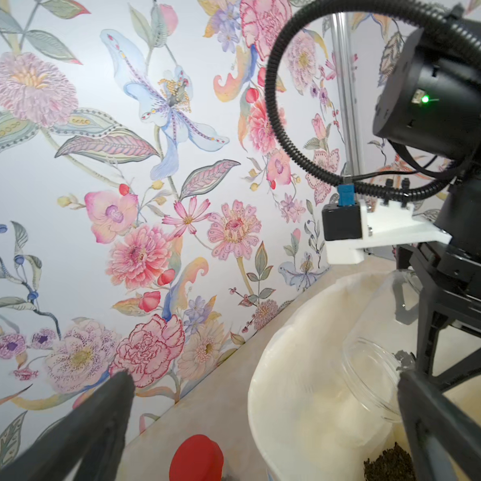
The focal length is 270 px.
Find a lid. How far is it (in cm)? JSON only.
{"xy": [197, 459], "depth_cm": 36.5}
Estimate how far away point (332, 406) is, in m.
0.347
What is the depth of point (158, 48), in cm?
48.9
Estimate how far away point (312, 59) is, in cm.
73.0
